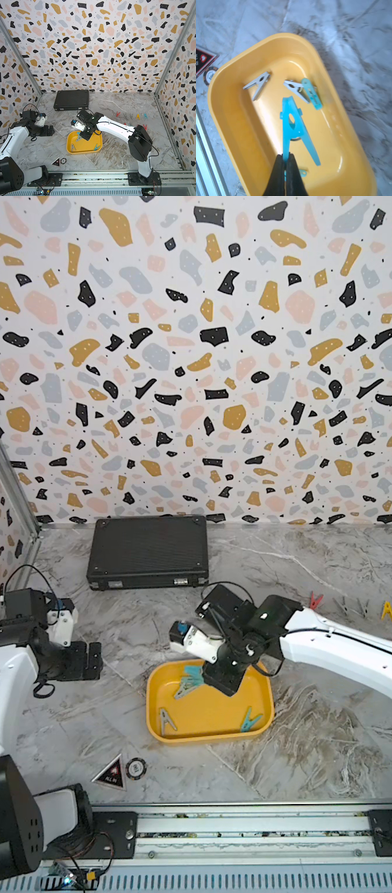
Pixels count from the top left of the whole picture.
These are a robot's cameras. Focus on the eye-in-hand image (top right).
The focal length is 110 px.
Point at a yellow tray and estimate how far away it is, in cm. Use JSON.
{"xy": [226, 108], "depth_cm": 18.2}
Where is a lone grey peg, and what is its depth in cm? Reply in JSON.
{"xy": [258, 85], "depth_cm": 19.9}
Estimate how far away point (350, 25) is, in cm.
18.7
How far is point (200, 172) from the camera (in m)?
0.24
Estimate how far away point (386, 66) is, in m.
0.18
